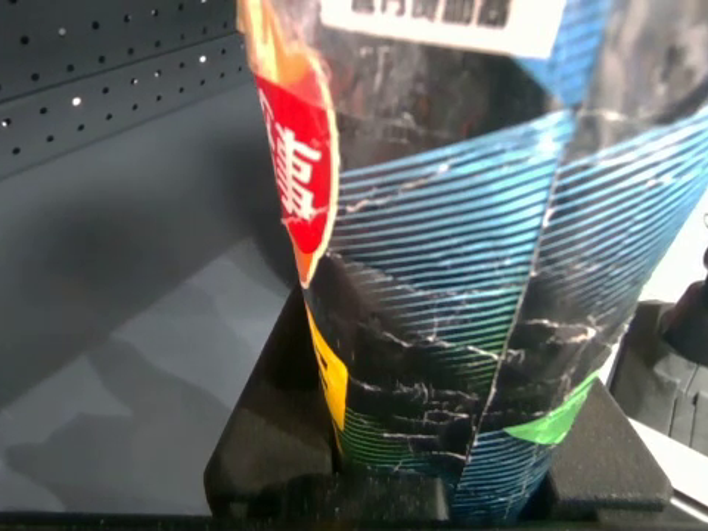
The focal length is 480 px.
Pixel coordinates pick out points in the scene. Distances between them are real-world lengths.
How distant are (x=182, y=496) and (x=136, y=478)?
0.078ft

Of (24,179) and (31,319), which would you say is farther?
(24,179)

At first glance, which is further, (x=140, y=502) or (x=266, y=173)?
(x=266, y=173)

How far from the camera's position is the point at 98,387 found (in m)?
0.26

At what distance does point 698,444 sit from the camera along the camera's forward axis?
0.40 meters

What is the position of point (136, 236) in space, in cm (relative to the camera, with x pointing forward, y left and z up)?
(33.8, 15.1, 2.0)

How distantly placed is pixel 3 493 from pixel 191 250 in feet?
0.58

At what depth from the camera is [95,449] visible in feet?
0.78

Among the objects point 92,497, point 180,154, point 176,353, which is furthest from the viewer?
point 180,154

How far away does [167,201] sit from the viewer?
370mm

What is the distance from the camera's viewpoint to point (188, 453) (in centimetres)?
24.8

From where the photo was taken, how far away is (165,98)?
42.5cm

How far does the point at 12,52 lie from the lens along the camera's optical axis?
307 millimetres

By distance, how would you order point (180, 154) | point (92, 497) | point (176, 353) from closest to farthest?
point (92, 497), point (176, 353), point (180, 154)

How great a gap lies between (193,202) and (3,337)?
0.16 metres

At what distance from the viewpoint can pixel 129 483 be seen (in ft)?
0.76

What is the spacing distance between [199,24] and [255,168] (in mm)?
129

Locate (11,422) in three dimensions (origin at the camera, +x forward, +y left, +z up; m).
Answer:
(0.236, 0.167, -0.077)

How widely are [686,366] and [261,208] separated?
1.396 ft

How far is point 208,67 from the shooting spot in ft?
1.48

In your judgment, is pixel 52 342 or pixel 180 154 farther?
pixel 180 154

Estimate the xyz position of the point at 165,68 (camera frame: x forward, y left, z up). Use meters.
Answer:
(0.409, 0.157, 0.165)

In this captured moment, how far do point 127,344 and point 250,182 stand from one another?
0.597 feet
